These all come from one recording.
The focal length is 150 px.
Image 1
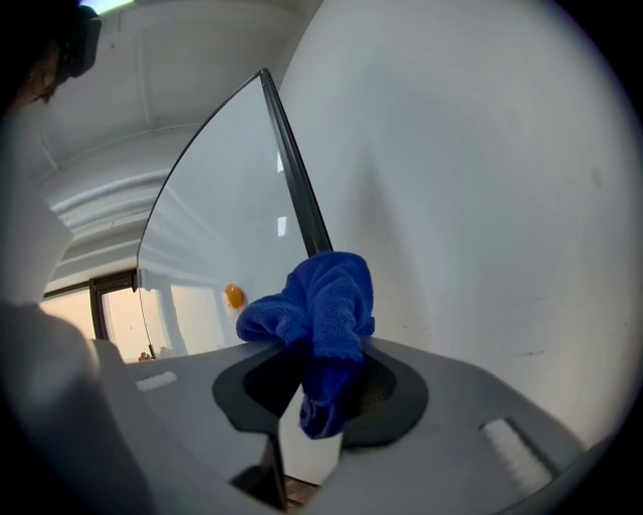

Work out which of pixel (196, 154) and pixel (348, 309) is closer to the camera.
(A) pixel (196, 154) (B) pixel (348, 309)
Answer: B
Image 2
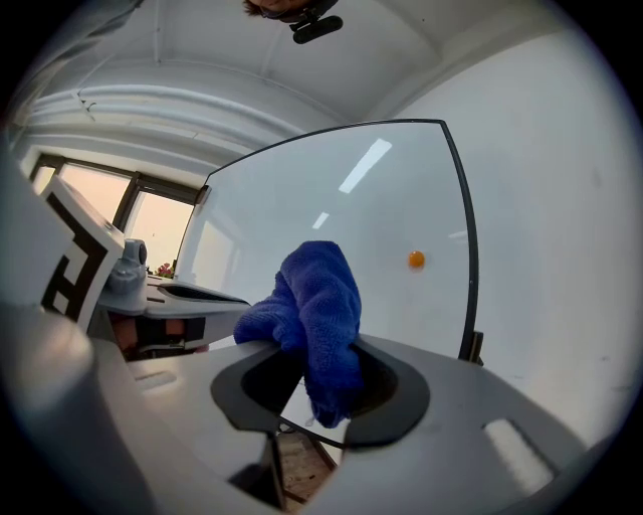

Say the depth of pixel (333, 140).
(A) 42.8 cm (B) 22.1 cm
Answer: A
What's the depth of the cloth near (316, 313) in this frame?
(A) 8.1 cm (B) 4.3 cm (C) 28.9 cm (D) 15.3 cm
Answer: A
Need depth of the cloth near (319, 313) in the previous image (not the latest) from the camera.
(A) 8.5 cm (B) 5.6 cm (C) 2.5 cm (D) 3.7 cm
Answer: A
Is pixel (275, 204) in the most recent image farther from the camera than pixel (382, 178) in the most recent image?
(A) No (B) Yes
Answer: B
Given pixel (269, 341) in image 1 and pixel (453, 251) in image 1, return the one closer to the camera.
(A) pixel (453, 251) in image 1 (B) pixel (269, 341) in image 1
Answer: B
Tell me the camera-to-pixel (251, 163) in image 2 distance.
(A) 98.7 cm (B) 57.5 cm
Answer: B
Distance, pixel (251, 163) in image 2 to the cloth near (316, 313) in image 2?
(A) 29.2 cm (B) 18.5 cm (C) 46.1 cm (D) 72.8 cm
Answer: D
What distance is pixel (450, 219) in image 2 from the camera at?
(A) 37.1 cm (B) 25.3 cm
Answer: B
